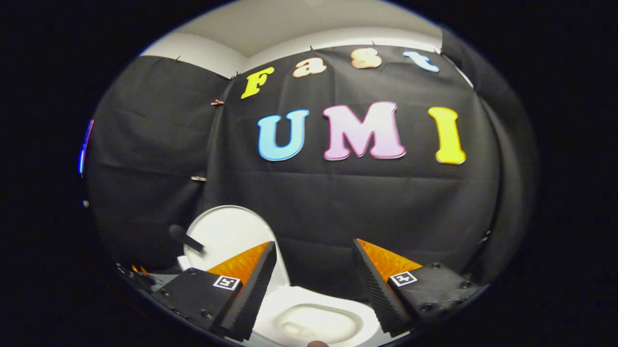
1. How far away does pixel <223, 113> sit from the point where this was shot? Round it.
It's about 111 cm away.
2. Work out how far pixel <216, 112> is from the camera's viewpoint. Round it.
The camera is 107 cm from pixel <216, 112>.
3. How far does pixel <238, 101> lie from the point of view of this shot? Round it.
Roughly 107 cm from the viewpoint.
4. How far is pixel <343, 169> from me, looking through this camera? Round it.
It's 72 cm away.
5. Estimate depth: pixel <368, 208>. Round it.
Looks like 66 cm.
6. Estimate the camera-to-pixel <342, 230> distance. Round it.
70 cm.
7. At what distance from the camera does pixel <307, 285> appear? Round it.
Pixel <307, 285> sits about 73 cm away.
